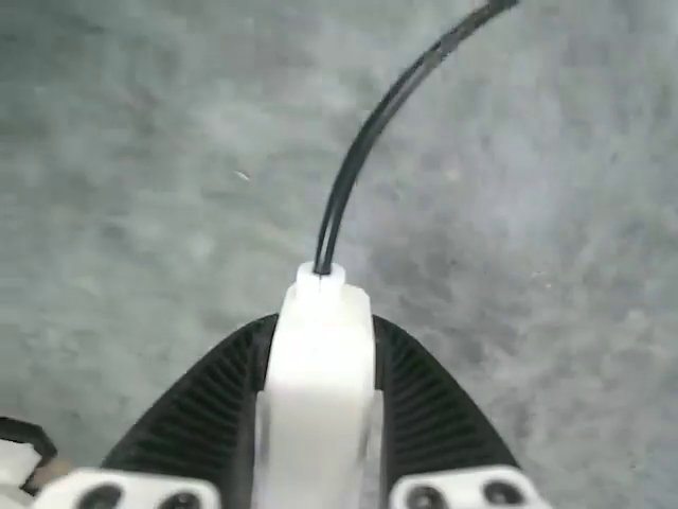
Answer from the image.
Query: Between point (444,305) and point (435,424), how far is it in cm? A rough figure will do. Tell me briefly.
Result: I'd say 8 cm.
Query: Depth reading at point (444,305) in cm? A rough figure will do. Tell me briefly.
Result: It's roughly 17 cm from the lens.
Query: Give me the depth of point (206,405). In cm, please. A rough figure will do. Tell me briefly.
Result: Close to 9 cm.
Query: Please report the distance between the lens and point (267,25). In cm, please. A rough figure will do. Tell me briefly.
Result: Its depth is about 13 cm.
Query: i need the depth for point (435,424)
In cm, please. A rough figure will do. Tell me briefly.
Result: 9 cm from the camera.
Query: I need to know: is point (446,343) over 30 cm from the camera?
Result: Nope
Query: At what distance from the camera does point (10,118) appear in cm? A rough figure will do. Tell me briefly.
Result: About 14 cm from the camera.
